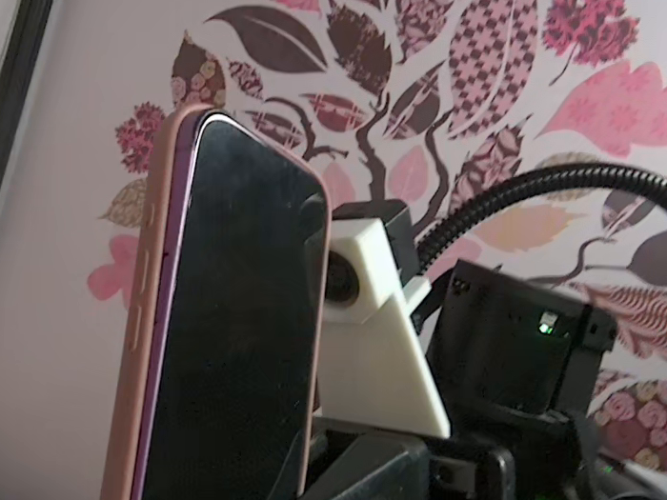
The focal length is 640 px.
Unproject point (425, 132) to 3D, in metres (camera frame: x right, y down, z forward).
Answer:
(0.092, -0.121, 0.735)

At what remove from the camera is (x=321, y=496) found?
0.200 metres

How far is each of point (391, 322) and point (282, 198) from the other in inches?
2.61

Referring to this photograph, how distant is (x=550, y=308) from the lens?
0.300 m

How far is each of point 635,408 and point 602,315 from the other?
43.4 centimetres

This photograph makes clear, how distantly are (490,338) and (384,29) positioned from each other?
520 millimetres

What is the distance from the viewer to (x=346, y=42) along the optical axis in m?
0.750

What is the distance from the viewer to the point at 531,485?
1.076ft

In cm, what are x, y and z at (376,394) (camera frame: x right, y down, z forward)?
(1.4, 5.1, 25.2)

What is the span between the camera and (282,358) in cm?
19.3

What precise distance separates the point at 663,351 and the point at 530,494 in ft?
1.408

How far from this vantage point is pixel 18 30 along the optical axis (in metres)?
0.801

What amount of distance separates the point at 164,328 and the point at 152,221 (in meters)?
0.026

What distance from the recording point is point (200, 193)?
166mm

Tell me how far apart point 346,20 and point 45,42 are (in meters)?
0.415

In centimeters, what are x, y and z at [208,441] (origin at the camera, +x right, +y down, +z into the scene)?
(-3.4, 4.6, 16.4)

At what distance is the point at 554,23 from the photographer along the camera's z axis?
715 mm

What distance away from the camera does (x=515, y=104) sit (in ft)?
2.364
